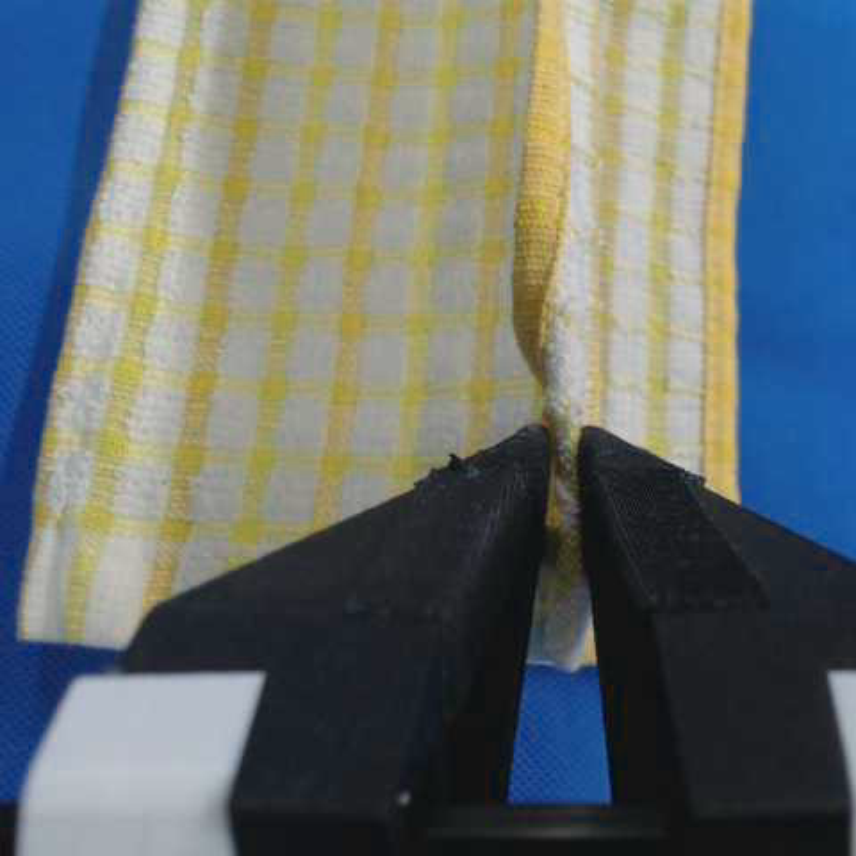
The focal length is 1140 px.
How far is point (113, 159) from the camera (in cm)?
22.0
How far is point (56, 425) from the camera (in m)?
0.203
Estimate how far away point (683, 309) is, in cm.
24.5
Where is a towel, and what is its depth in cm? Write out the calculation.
Pixel: (357, 268)
Edge pixels: (68, 320), (737, 337)
Size in pixels = √((737 - 68)² + (337 - 320)²) = 669 px
Real size ≈ 13.5 cm
Distance = focal length × real size / size in pixels = 1140 × 13.5 / 669 = 23.0 cm
